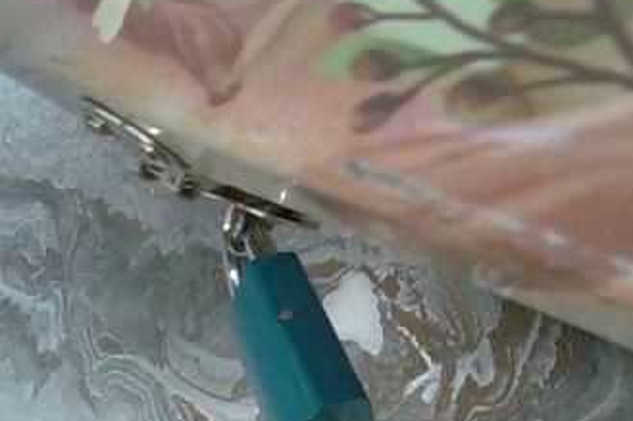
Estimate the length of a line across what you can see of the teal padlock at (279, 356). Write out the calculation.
True span ≈ 1.2 cm
Edge pixels: (247, 369), (336, 334)
Apparent span = √((336 − 247)² + (369 − 334)²) = 96 px
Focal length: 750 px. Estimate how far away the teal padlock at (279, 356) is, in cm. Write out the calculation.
Depth = focal length × true span ÷ apparent span = 750 × 1.2 ÷ 96 = 9.4 cm
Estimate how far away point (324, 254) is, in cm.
17.6
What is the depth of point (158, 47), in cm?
9.5
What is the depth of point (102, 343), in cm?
22.6
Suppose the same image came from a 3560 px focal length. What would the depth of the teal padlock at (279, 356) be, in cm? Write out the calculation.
Depth = focal length × true span ÷ apparent span = 3560 × 1.2 ÷ 96 = 44.5 cm
